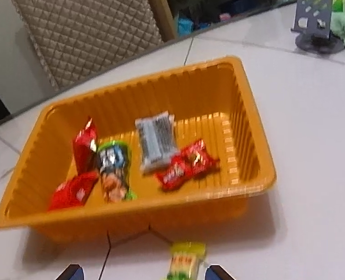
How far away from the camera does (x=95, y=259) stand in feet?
1.083

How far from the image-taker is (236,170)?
1.195 ft

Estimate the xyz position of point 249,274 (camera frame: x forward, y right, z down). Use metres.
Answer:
(0.275, 0.069, 0.114)

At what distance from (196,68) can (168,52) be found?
0.743 feet

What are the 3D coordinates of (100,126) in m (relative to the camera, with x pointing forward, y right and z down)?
(0.467, -0.099, -0.019)

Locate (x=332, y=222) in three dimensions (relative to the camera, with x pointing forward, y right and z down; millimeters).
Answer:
(289, 151, 72)

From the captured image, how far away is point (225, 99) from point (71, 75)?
905mm

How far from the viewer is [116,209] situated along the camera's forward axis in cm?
28.2

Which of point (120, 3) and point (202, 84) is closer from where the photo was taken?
point (202, 84)

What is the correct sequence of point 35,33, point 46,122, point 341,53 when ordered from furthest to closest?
point 35,33 → point 341,53 → point 46,122

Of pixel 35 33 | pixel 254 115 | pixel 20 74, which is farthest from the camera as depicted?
pixel 20 74

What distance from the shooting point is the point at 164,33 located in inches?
46.43

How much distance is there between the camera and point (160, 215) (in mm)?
318

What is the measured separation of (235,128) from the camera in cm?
39.1

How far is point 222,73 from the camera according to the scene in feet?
1.374

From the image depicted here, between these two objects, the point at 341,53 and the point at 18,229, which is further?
the point at 341,53

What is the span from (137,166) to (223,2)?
118.9 cm

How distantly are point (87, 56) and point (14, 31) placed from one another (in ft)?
1.308

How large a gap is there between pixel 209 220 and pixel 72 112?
0.250 meters

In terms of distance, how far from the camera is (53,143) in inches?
17.29

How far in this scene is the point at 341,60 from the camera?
47.4 centimetres

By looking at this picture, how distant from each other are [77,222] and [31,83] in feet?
4.243

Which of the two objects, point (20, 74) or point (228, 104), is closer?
point (228, 104)
